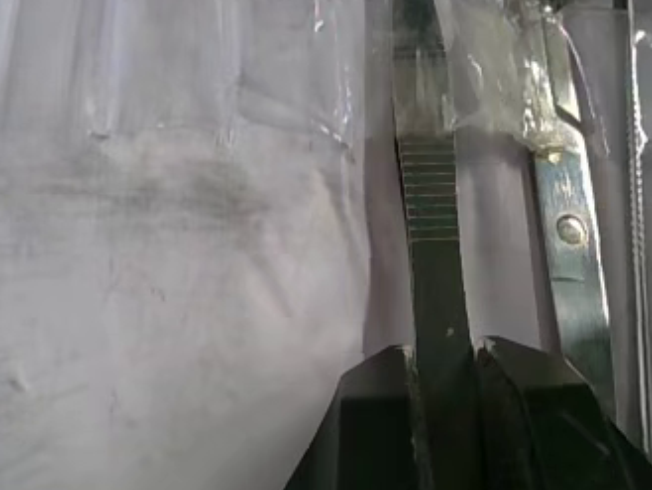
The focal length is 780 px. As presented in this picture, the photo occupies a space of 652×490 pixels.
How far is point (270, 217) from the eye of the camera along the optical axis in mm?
120

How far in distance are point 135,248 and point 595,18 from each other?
0.296ft

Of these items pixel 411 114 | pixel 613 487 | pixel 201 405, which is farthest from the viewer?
pixel 411 114

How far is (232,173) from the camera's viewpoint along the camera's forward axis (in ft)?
0.403

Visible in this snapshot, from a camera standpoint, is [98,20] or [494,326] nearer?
[494,326]

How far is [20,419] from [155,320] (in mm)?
22

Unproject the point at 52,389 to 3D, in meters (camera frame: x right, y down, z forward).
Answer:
(-0.037, 0.020, 0.107)

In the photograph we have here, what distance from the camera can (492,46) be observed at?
13.6cm

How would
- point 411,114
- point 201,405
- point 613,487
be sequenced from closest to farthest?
point 613,487
point 201,405
point 411,114

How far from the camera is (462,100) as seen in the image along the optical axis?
131 millimetres

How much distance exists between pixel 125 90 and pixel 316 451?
7.6cm

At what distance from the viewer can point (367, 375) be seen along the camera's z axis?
0.283 ft

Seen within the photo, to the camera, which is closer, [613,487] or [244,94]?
[613,487]

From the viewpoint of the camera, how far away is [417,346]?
0.102m

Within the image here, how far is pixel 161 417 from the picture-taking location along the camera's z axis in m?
0.106

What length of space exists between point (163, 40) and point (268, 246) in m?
0.042

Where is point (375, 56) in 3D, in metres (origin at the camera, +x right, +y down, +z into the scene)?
(0.009, -0.032, 0.134)

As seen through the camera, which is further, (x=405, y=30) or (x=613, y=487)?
(x=405, y=30)

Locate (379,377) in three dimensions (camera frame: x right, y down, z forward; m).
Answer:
(0.006, 0.015, 0.085)

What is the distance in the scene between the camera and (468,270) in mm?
117

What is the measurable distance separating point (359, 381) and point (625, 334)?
5.1 centimetres

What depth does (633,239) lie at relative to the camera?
121mm

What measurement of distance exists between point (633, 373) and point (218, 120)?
75 millimetres
